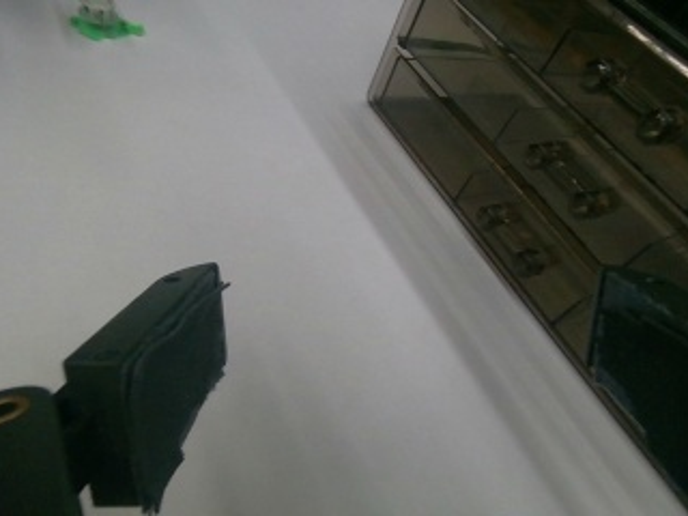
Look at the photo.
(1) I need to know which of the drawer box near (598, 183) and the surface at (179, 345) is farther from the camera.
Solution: drawer box near (598, 183)
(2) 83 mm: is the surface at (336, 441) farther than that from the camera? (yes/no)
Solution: yes
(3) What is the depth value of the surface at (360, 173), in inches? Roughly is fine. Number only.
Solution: 8
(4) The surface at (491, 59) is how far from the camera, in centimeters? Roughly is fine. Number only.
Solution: 18
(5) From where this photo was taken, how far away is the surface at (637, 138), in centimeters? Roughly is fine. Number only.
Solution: 14
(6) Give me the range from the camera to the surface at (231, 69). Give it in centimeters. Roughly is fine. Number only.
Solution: 23
